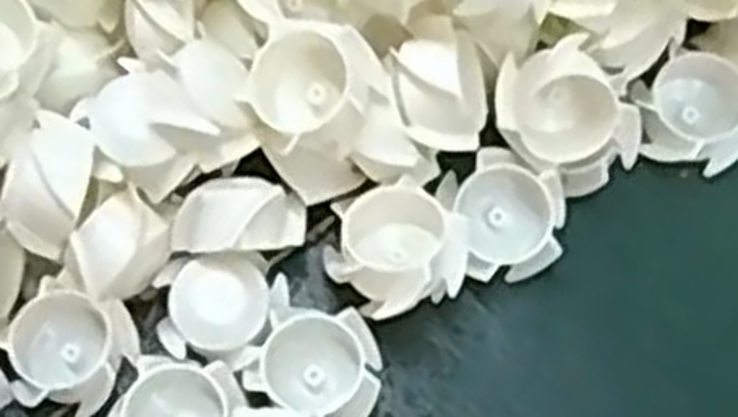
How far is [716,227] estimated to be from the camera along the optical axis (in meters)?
0.33

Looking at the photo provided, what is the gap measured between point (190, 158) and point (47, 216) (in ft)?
0.12

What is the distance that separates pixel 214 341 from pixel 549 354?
0.08m

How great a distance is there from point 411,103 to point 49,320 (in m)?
0.11

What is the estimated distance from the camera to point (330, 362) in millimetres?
311

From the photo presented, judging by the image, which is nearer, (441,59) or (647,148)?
(441,59)

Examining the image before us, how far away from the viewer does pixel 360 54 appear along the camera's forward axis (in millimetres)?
290

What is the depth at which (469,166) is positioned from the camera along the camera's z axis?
0.31m

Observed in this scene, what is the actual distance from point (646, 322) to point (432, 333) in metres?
0.06

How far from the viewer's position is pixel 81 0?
31.3 centimetres

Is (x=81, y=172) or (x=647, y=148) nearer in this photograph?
(x=81, y=172)

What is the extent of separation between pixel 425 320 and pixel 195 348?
0.06 meters

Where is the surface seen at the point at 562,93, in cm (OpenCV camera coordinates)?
(4.9, -2.9, 31.4)

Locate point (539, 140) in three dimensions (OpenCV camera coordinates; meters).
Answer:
(0.042, -0.017, 0.307)

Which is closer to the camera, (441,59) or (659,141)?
(441,59)

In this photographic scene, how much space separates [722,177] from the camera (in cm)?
32.7

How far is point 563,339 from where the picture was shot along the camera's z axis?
1.033 ft

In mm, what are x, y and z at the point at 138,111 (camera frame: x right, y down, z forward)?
(-55, -23, 299)

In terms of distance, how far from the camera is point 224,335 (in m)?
0.30

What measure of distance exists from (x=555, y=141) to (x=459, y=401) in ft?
0.23

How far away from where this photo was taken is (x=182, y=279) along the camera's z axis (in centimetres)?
30.4
